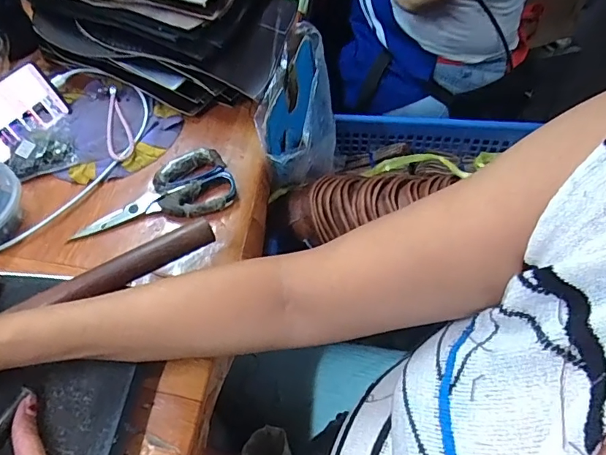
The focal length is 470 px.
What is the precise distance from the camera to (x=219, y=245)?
1.565ft

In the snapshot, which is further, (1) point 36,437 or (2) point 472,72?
(2) point 472,72

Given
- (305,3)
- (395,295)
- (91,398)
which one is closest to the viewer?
(395,295)

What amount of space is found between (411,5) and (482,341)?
598 millimetres

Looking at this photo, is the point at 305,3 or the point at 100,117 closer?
the point at 100,117

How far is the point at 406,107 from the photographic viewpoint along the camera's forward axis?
2.923 ft

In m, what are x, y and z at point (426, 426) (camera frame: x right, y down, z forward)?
(0.072, 0.118, 0.286)

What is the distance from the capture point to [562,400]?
0.220 metres

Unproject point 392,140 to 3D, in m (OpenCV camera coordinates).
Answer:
(0.147, -0.146, 0.793)

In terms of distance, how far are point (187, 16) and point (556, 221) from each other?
18.05 inches

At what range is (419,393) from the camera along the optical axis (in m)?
0.302

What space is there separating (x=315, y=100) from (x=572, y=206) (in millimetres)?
367

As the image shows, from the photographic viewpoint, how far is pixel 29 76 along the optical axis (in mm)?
552

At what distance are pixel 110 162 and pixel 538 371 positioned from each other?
0.473m

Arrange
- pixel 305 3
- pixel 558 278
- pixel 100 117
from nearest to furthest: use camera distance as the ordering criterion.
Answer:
pixel 558 278 < pixel 100 117 < pixel 305 3

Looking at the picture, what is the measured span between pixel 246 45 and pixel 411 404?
446 millimetres

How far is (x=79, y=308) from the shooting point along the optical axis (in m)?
0.337

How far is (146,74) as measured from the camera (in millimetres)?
573

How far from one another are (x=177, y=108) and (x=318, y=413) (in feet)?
1.376

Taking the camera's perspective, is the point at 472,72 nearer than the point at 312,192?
No

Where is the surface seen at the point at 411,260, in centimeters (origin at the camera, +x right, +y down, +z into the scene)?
(6.7, 2.0, 29.7)

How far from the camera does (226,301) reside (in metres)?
0.355

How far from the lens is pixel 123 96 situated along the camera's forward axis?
0.603m
